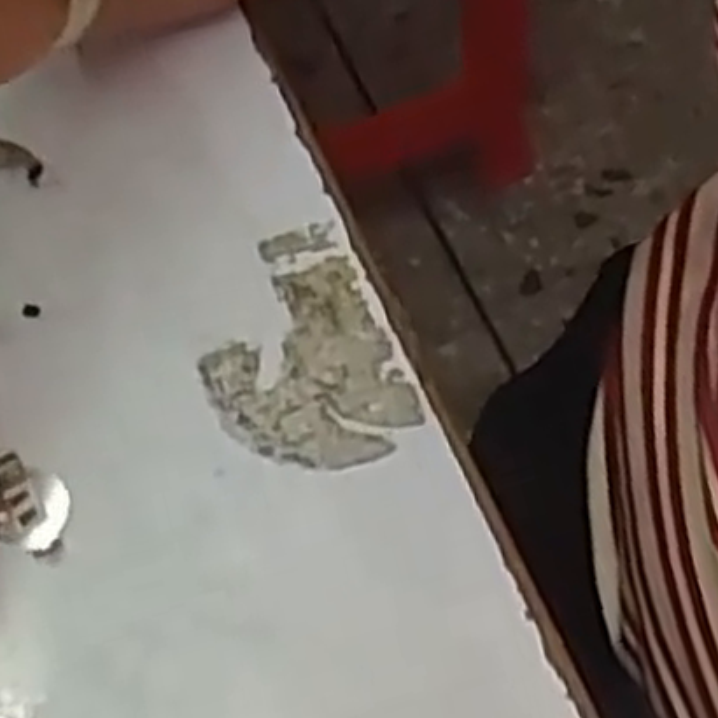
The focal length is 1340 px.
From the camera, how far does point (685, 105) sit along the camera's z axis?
1.338 metres

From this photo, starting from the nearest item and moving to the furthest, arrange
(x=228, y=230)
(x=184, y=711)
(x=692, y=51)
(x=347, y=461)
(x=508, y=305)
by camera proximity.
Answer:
(x=184, y=711), (x=347, y=461), (x=228, y=230), (x=508, y=305), (x=692, y=51)

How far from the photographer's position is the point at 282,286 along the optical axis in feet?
0.984

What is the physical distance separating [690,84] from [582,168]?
0.490 feet

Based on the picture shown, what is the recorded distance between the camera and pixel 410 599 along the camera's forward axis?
0.264 m

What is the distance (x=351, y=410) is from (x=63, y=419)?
0.194 ft

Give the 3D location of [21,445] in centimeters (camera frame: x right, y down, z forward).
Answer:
(-6.8, 1.8, 27.9)

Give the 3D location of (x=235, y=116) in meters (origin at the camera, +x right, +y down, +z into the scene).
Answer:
(-0.030, -0.058, 0.324)

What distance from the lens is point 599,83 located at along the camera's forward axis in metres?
1.344

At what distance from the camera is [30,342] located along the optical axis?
291 millimetres

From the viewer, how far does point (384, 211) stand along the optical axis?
4.159ft

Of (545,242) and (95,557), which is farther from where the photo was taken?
(545,242)

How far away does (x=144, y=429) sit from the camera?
0.923ft

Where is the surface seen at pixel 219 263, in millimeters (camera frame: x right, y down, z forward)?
(-31, -22, 304)

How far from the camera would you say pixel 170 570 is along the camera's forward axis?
0.871ft

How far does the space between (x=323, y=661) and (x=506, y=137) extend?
41.77 inches

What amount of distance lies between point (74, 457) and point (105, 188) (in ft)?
0.232

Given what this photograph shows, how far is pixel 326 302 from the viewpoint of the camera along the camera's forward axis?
0.297 m

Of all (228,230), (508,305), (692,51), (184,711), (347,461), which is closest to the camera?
(184,711)

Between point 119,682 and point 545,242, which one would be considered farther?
point 545,242

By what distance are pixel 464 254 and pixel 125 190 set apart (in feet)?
3.109

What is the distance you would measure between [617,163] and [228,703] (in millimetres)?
1122

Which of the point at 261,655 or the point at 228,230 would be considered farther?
the point at 228,230
